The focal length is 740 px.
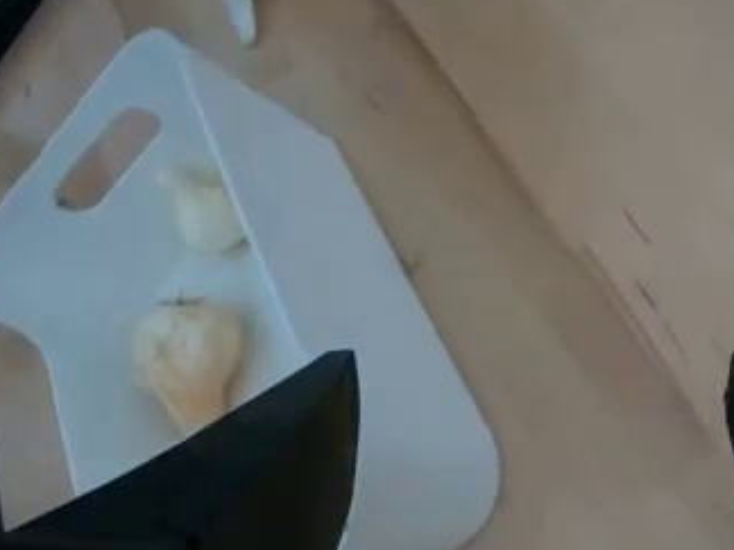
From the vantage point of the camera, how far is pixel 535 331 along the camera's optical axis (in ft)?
0.764

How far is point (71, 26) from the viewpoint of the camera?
48.6 cm

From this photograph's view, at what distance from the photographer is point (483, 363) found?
0.243 metres

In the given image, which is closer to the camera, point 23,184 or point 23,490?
point 23,184

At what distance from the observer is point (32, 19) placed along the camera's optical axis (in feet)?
1.720

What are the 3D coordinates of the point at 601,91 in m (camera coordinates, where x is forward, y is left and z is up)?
(0.232, -0.077, 0.060)

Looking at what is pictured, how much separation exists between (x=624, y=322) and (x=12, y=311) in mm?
219

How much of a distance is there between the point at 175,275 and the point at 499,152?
0.141 metres

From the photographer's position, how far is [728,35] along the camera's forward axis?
20.7cm

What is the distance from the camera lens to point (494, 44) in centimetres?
26.5

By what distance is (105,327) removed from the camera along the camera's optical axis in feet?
1.006

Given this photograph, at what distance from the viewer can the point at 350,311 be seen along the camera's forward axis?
0.219 meters

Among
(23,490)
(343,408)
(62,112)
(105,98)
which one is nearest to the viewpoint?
(343,408)

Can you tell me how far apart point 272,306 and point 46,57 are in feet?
0.977

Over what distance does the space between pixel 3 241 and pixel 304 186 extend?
11.7 centimetres

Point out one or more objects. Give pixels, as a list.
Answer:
- tray (372, 390)

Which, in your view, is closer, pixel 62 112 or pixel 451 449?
pixel 451 449

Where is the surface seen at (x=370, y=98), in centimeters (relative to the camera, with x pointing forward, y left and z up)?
(30.3, -0.2, 7.2)
